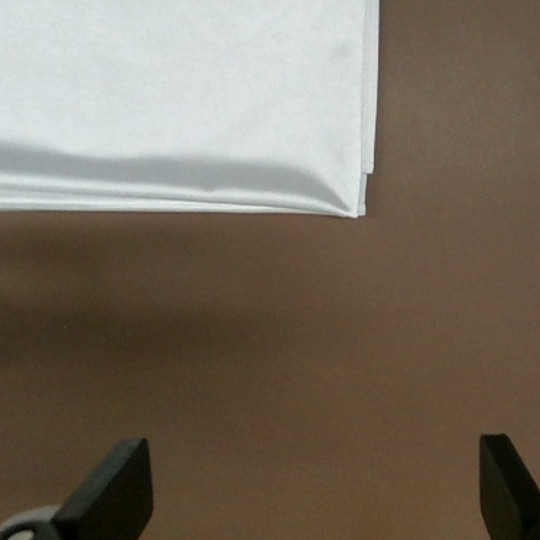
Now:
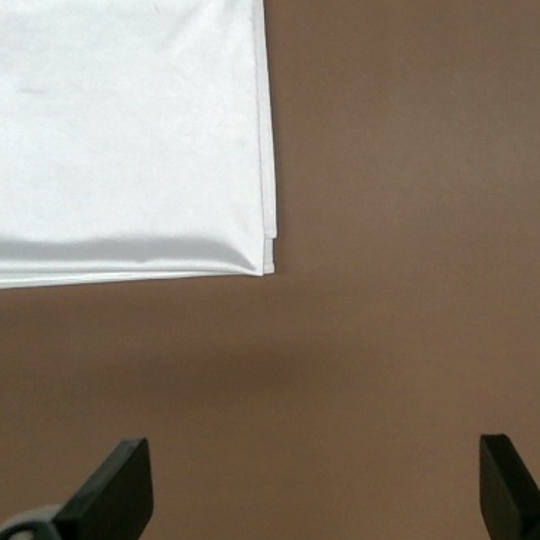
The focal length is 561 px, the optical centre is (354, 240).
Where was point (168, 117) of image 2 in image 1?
[250, 12]
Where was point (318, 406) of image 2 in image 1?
[401, 374]
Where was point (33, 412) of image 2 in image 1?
[60, 361]
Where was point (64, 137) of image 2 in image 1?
[115, 25]
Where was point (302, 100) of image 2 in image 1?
[418, 7]
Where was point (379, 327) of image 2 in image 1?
[480, 287]
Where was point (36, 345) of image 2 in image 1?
[67, 282]
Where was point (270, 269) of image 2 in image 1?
[363, 210]
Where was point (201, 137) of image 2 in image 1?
[290, 41]
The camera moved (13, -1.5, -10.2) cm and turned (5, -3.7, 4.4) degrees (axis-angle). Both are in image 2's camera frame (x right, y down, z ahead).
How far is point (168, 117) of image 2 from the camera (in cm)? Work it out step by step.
In image 1: (250, 12)
Lens distortion: small
Without the rotation = (250, 12) rotated by (-5, 3.7, -4.4) degrees = (275, 76)
Shift in x = 275 - 168 = 107 px
Pixels from centre = 275 - 354 = -79 px
Depth = (focal length * move right - pixels from centre * move ahead) / shift = (561 * 13 - (-79) * (-10.2)) / 107 = (7293 - 805.8) / 107 = 6487.2 / 107 = 60.6 cm
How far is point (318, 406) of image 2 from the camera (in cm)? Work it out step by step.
In image 1: (401, 374)
Lens distortion: small
Without the rotation = (401, 374) rotated by (-5, 3.7, -4.4) degrees = (452, 423)
Shift in x = 452 - 318 = 134 px
Pixels from centre = 452 - 354 = 98 px
Depth = (focal length * move right - pixels from centre * move ahead) / shift = (561 * 13 - 98 * (-10.2)) / 134 = (7293 - (-999.6)) / 134 = 8292.6 / 134 = 61.9 cm
